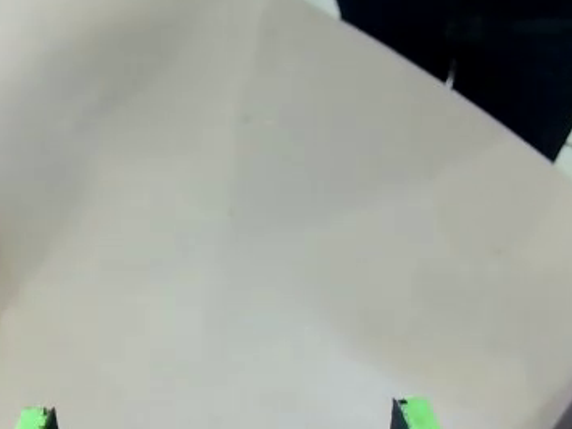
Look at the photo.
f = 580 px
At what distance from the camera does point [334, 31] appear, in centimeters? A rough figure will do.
53 centimeters.

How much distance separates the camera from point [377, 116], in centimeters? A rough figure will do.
48 centimeters.

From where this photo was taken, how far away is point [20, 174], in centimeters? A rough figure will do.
47 centimeters.

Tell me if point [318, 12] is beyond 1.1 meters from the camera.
No.

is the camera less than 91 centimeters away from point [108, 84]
Yes.

